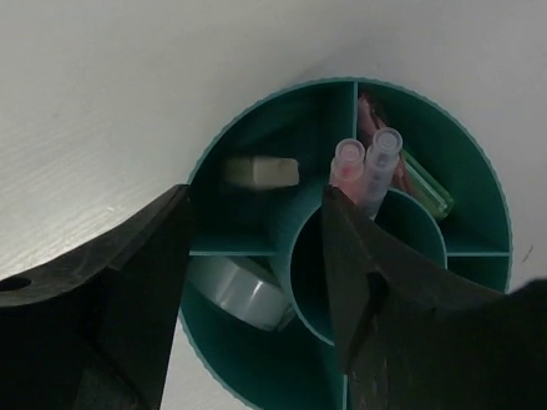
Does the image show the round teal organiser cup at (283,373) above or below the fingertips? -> Below.
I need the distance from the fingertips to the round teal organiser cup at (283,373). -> 124 mm.
